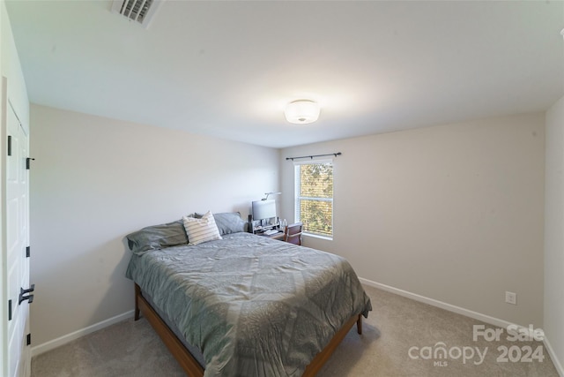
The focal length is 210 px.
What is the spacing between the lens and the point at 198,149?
10.7 feet

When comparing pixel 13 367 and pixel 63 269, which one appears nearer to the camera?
pixel 13 367

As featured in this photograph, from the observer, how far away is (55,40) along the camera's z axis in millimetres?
1133

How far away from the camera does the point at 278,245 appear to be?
2.70m

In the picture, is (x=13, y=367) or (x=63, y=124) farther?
(x=63, y=124)

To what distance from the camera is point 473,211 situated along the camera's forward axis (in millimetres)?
2512

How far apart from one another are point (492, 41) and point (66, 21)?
2144 mm

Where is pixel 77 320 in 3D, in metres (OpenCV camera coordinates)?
(-2.12, 1.36, 2.21)

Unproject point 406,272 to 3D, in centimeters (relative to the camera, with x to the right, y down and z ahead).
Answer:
(174, 117, 297)

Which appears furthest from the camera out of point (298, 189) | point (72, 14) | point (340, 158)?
point (298, 189)

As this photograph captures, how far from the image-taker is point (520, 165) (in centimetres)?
225

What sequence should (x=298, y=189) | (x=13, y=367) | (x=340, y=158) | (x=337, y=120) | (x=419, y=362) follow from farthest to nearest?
1. (x=298, y=189)
2. (x=340, y=158)
3. (x=337, y=120)
4. (x=419, y=362)
5. (x=13, y=367)

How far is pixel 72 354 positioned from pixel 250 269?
1.82m

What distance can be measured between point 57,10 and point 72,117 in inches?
67.5

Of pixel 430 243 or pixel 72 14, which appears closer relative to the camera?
pixel 72 14

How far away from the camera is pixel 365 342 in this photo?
2.10m

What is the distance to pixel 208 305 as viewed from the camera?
144 cm

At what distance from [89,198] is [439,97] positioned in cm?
359

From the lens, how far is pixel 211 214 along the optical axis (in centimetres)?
316

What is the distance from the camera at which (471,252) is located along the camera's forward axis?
2523 mm

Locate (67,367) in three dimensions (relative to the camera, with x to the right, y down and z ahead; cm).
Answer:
(-184, 153, 183)

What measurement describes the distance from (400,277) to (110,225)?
12.4 ft

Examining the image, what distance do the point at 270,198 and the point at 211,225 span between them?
5.43ft
